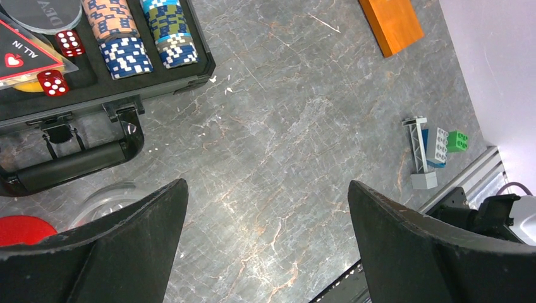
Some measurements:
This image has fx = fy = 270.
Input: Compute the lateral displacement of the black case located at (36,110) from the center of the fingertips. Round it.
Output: Approximately 0.20 m to the left.
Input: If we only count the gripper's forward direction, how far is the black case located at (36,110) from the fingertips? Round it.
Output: Around 0.10 m forward.
